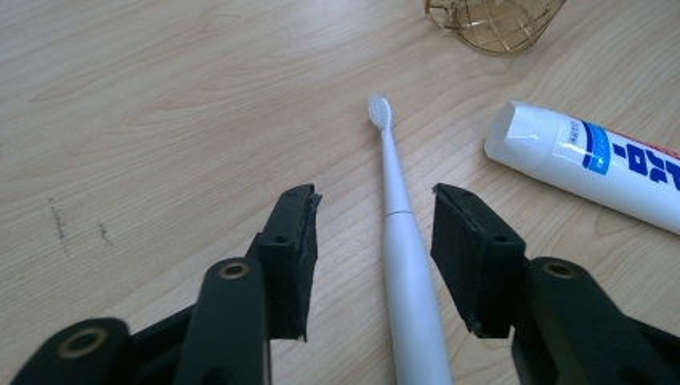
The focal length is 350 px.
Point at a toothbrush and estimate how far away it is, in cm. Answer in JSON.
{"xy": [419, 347], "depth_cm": 16.1}
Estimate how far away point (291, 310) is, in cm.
7.7
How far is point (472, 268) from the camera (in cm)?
7.8
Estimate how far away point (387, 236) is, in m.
0.19
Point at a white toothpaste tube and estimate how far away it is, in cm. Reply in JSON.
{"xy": [615, 170], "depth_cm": 18.9}
